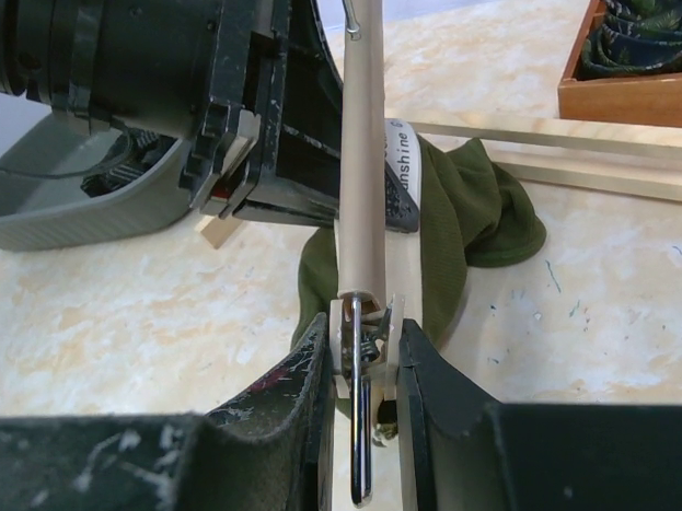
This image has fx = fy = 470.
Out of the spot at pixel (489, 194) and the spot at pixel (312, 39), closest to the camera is the spot at pixel (312, 39).
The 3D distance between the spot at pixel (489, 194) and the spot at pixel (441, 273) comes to 7.3 cm.
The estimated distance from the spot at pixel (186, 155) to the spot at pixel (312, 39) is 6.8 cm.
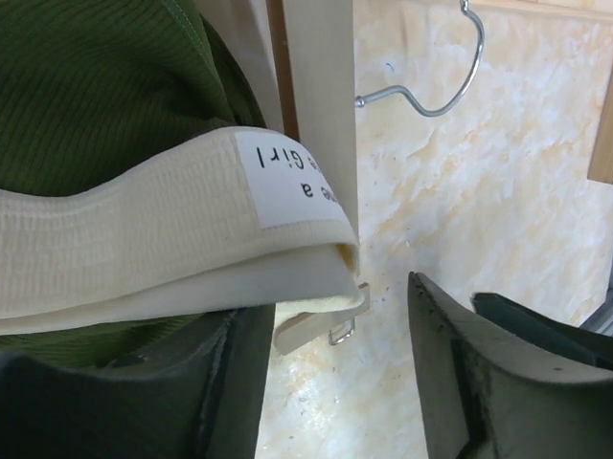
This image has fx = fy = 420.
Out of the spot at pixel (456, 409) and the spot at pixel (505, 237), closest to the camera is the spot at pixel (456, 409).
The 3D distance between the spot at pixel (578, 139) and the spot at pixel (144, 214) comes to 36.5 cm.
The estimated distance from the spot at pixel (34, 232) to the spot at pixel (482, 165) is 25.8 cm.
